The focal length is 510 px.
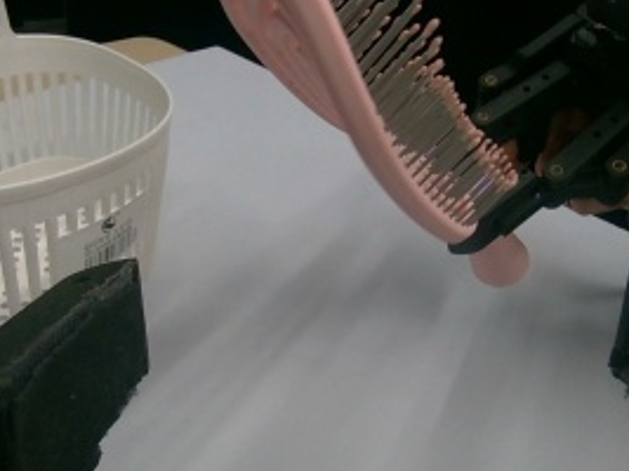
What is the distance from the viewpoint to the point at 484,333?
0.33m

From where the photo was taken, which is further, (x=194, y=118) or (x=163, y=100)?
(x=194, y=118)

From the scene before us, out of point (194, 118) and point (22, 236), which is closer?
point (22, 236)

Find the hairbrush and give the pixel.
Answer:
(389, 107)

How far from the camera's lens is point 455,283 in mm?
358

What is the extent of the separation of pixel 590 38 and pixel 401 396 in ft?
0.63

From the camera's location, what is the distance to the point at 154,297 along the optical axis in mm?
284

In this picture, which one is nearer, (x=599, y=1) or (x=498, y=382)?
(x=599, y=1)

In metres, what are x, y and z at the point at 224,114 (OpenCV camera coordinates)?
(-0.081, -0.111, 0.475)

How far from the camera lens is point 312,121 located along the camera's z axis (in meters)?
0.51

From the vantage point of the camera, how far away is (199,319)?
28.0cm

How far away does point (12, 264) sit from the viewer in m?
0.19

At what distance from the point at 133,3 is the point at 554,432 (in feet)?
5.14

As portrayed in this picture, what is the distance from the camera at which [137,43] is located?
2.021 feet

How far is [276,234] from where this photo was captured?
1.162 feet

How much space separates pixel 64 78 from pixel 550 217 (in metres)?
0.41

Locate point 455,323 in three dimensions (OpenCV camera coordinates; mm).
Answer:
(92, 57, 326)

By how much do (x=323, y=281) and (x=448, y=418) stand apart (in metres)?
0.11
